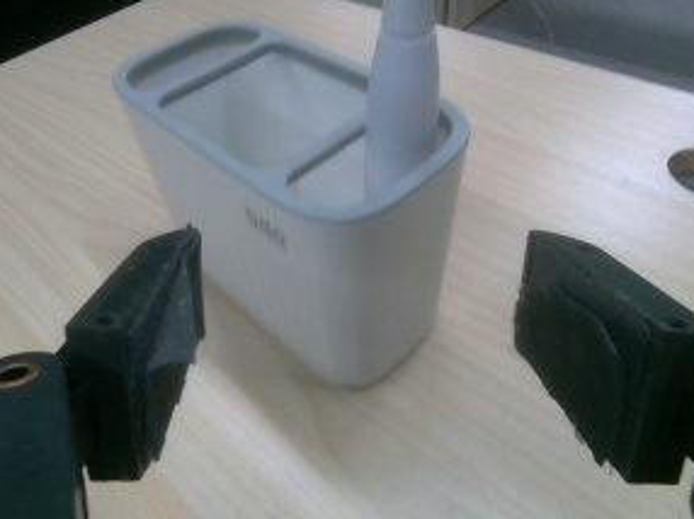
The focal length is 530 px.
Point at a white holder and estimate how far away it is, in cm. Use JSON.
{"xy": [294, 214], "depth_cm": 16.0}
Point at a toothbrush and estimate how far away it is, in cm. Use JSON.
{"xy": [404, 71], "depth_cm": 15.7}
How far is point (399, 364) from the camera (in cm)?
24.4
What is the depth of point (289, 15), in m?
0.51
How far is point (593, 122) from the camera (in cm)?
35.6
